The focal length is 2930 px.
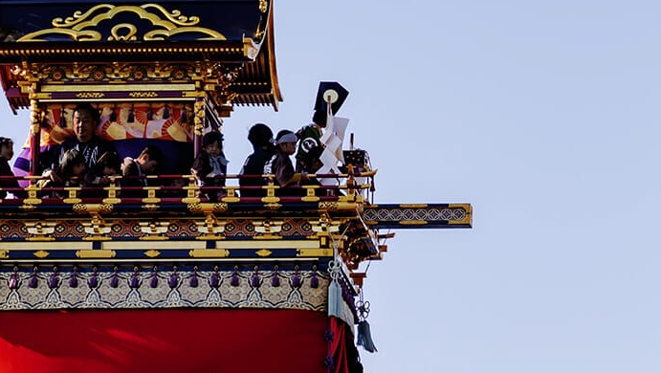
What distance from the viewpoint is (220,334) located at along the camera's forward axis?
41192 millimetres

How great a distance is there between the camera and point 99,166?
4181 cm

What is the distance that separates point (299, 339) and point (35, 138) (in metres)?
4.99

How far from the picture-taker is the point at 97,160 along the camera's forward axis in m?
42.1

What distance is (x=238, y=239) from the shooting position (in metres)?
41.2

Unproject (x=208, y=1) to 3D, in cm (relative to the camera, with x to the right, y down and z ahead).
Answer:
(-177, -268, 4255)

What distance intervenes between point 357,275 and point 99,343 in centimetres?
427

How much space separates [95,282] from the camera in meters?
41.3

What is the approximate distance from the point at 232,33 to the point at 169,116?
158 centimetres

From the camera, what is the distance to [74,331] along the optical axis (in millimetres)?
41345

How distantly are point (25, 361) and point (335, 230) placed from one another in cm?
474

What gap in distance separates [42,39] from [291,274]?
5015 millimetres

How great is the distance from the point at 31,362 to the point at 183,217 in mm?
2956

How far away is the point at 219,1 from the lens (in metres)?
42.6

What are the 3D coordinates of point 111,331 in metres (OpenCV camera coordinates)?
(-3.08, 2.04, 41.27)

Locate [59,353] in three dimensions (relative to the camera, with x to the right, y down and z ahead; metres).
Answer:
(-3.81, 2.35, 41.28)

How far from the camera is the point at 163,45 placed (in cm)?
4221

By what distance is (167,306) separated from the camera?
41187 mm
